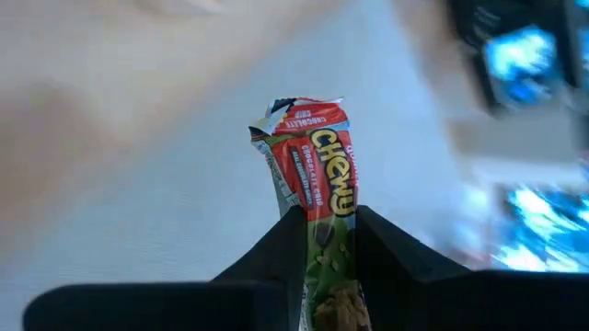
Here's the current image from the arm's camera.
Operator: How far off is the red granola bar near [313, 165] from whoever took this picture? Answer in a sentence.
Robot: In camera coordinates, the red granola bar near [313, 165] has a depth of 9.5 centimetres.
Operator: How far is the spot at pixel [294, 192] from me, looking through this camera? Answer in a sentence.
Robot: Along the camera's viewing axis, the spot at pixel [294, 192] is 9.6 centimetres out.
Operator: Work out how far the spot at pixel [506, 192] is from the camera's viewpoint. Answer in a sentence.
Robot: From the lens, the spot at pixel [506, 192] is about 61.8 centimetres away.
